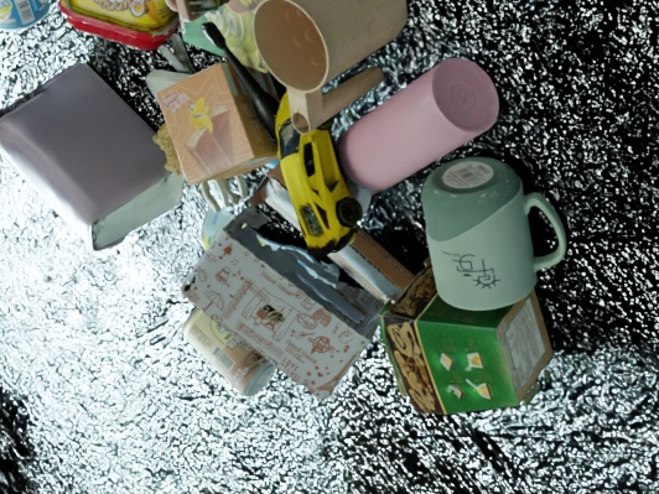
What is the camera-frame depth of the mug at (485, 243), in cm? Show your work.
Edge pixels: (483, 156), (483, 311)
Physical size parallel to the image plane: about 12.7 cm
Apparent size = 311 - 156 = 155 px
Focal length: about 1140 px
Distance from the camera = focal length * physical size / apparent size = 1140 * 12.7 / 155 = 93.4 cm
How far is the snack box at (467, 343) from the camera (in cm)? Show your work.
Edge pixels: (381, 337), (550, 337)
Physical size parallel to the image plane: about 14.8 cm
Apparent size = 550 - 381 = 169 px
Distance from the camera = focal length * physical size / apparent size = 1140 * 14.8 / 169 = 99.8 cm
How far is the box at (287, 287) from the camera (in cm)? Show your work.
Edge pixels: (363, 230), (239, 390)
Physical size parallel to the image plane: about 19.5 cm
Apparent size = sqrt((363 - 239)^2 + (390 - 230)^2) = 202 px
Distance from the camera = focal length * physical size / apparent size = 1140 * 19.5 / 202 = 110.0 cm
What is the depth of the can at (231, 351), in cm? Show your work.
Edge pixels: (183, 325), (265, 386)
Physical size parallel to the image plane: about 12.4 cm
Apparent size = sqrt((265 - 183)^2 + (386 - 325)^2) = 102 px
Distance from the camera = focal length * physical size / apparent size = 1140 * 12.4 / 102 = 138.6 cm
